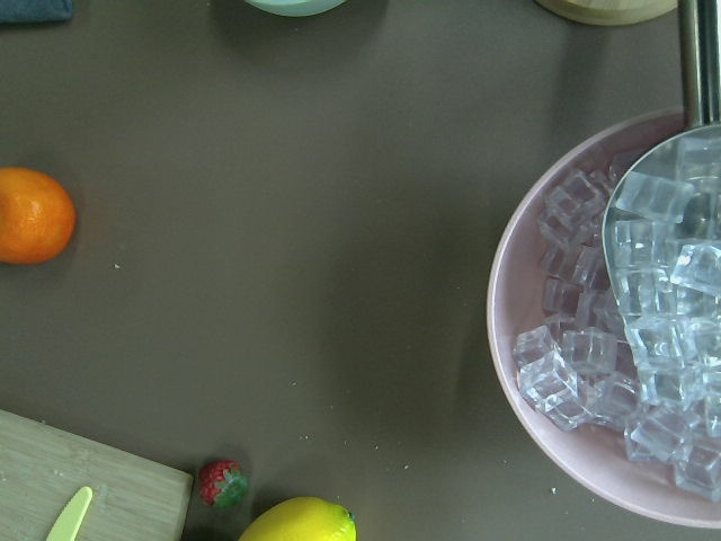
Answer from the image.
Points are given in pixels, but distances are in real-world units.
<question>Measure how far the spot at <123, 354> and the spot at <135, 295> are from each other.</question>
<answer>approx. 1.9 in</answer>
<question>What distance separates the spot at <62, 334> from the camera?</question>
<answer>approx. 16.4 in</answer>
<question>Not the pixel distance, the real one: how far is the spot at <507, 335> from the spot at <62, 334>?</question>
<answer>approx. 13.6 in</answer>
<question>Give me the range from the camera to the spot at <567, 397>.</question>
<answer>approx. 11.4 in</answer>
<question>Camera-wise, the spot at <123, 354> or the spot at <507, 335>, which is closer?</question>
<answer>the spot at <507, 335></answer>
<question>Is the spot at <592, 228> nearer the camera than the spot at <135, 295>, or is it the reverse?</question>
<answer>the spot at <592, 228></answer>
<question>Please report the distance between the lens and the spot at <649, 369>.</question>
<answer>approx. 10.3 in</answer>
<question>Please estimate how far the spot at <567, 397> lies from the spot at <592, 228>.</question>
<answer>approx. 3.7 in</answer>
